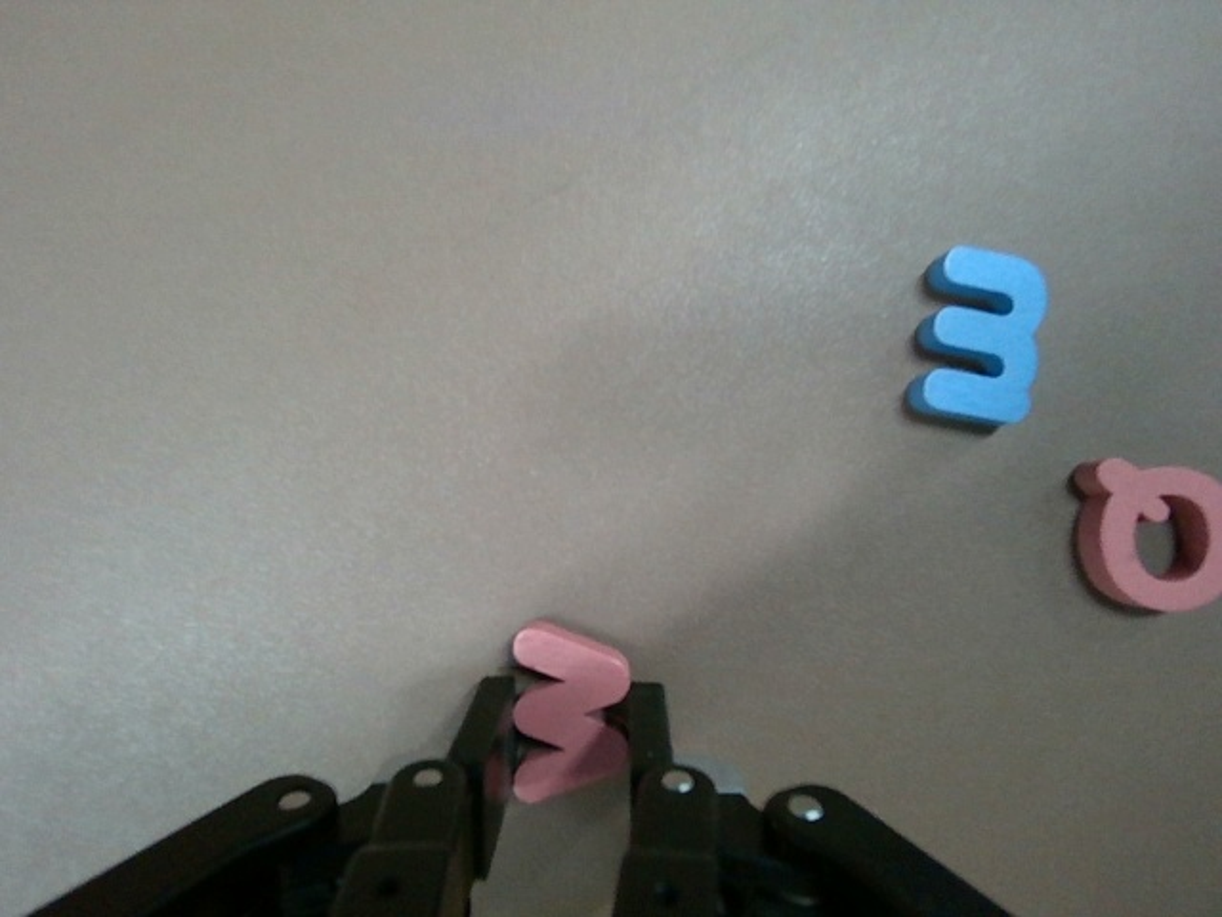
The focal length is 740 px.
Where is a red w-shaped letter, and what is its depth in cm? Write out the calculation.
Pixel: (568, 709)
Opposite edges: (571, 633), (571, 789)
Apparent span = 789 − 633 = 156 px
True span ≈ 3.3 cm
Depth = focal length × true span ÷ apparent span = 740 × 3.3 ÷ 156 = 15.7 cm
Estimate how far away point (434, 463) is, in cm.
16.0
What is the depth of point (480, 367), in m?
0.161
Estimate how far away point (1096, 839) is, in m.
0.165
